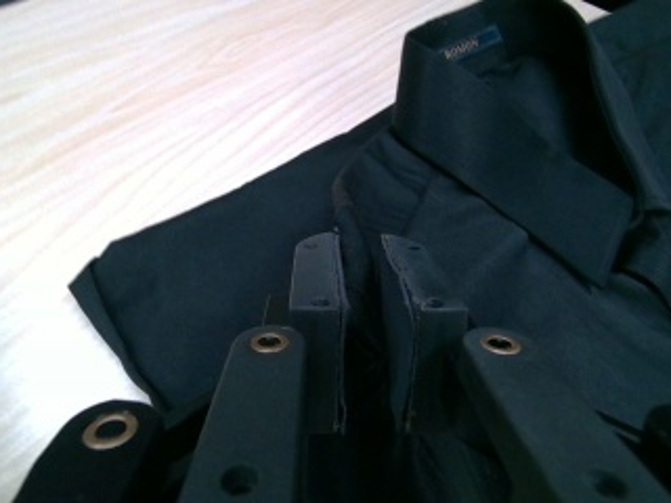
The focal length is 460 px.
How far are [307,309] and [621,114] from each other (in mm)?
208

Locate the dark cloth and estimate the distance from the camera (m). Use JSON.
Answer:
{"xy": [544, 158], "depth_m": 0.208}

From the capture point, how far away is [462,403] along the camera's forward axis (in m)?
0.07

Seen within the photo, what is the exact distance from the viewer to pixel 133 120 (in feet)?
0.98

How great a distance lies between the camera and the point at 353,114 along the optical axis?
321 millimetres

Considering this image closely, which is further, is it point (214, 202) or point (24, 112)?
point (24, 112)

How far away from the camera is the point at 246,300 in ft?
0.69

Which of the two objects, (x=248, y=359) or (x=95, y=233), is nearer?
(x=248, y=359)

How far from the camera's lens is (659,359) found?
0.20 meters

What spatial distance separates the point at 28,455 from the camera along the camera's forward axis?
182mm

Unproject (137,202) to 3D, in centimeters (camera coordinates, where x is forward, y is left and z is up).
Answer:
(26.1, 11.6, 2.9)

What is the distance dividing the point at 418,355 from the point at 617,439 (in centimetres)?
3.2

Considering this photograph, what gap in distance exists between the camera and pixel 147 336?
0.21m

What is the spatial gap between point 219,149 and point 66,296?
12.6cm

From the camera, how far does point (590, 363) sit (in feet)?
0.62

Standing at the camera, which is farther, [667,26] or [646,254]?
[667,26]

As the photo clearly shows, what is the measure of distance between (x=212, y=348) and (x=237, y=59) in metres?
0.24

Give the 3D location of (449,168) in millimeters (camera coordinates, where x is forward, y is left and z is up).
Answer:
(218, -54, 39)
